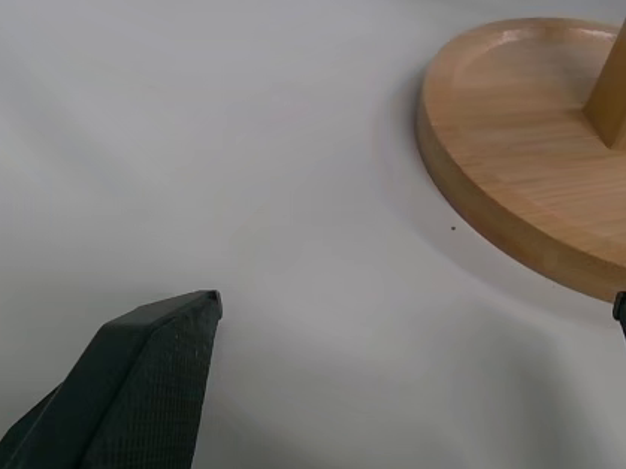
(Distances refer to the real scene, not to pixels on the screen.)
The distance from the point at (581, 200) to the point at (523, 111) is 1.6in.
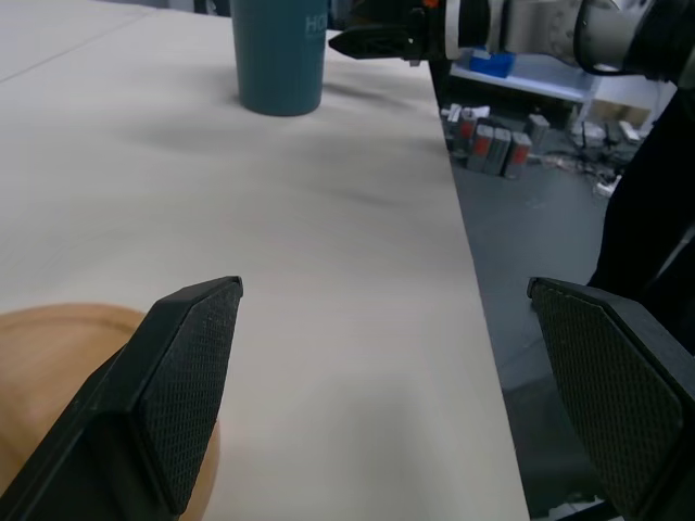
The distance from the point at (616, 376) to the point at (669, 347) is 0.4in.
